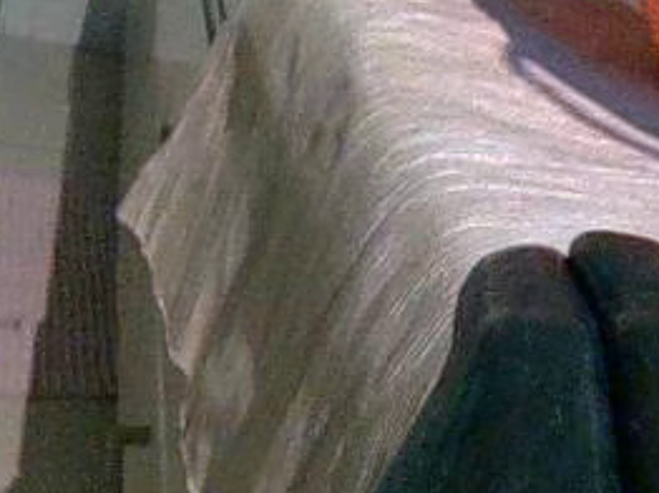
The distance from the camera to the spot at pixel (197, 267) is 0.36 m.
The distance from the camera to the spot at pixel (652, 348) is 0.07 m.
The distance from the camera to the spot at pixel (287, 300) is 0.26 m.
